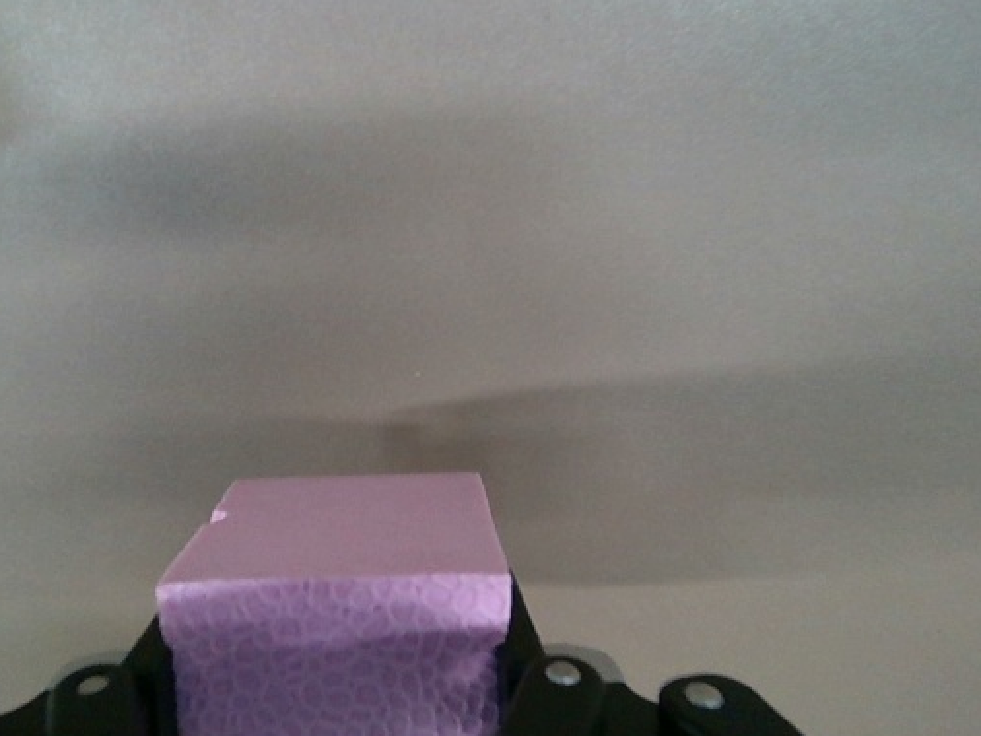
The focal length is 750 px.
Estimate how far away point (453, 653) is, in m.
0.12
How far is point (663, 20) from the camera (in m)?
0.18
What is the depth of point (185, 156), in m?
0.21
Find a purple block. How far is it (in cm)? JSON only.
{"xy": [337, 612], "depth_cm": 11.9}
